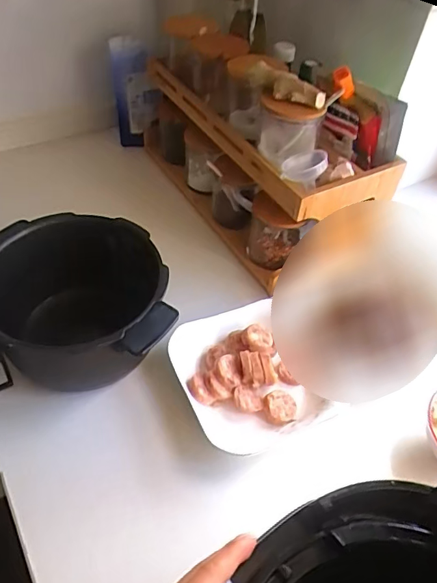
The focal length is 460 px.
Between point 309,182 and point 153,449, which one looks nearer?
point 153,449

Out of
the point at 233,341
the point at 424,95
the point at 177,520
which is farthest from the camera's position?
the point at 424,95

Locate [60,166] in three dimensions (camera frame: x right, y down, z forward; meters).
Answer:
(-0.298, -0.236, 0.865)

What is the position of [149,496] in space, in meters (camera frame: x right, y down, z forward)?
(-0.069, 0.206, 0.463)

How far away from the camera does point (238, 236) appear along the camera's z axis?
2.351ft

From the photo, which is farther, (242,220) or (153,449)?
(242,220)

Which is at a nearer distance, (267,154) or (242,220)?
(267,154)

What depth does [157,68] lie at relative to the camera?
73.3 cm

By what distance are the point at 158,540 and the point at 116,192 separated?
63.1 cm

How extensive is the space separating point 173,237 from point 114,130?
29.1 centimetres

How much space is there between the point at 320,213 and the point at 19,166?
0.54 m

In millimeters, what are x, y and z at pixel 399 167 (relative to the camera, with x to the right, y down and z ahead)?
(233, -160, 592)

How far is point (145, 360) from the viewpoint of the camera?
54.1cm

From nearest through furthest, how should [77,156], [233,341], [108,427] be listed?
1. [108,427]
2. [233,341]
3. [77,156]

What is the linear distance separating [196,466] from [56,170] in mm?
633

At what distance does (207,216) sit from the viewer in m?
0.76

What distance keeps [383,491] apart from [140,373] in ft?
1.00

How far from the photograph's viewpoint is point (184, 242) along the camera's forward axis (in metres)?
0.77

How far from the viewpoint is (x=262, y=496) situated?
460 mm

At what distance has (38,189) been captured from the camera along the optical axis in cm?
83.4

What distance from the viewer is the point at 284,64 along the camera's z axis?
653 mm

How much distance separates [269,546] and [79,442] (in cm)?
26.4

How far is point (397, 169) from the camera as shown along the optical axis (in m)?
0.59
